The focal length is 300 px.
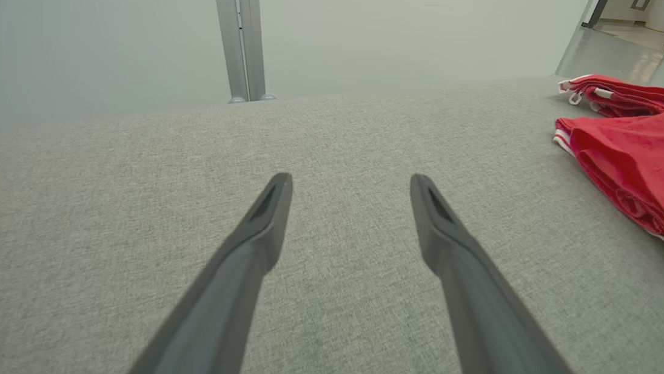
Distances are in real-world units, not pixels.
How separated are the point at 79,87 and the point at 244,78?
11.57 inches

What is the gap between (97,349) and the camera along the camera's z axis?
0.436ft

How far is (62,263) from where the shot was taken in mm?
162

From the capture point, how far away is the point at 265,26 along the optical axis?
1.834ft

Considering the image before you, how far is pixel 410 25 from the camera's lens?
25.55 inches

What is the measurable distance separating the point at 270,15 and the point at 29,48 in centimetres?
40.7

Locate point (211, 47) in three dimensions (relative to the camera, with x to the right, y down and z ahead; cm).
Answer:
(-23.2, -26.9, 55.1)

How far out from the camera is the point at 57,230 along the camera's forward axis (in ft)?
0.585

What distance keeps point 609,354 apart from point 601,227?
0.100 metres

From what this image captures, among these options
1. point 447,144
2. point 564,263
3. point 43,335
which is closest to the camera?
point 43,335

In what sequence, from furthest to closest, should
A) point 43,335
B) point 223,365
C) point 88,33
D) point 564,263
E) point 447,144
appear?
point 88,33 → point 447,144 → point 564,263 → point 43,335 → point 223,365

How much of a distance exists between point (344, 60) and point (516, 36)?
1.713ft

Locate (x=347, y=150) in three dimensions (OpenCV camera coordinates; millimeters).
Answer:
(14, -32, 255)

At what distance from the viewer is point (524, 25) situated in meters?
0.755

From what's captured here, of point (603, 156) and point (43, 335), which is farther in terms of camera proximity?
point (603, 156)

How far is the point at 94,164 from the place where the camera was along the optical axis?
0.227 meters

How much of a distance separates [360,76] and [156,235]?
24.38 inches

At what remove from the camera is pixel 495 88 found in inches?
16.55

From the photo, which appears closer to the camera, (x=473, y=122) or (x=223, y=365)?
(x=223, y=365)

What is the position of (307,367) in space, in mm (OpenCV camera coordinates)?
(-10, 79, 133)

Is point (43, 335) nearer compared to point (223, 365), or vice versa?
point (223, 365)

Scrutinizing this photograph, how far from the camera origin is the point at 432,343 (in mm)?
142

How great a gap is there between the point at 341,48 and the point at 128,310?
62.3 centimetres
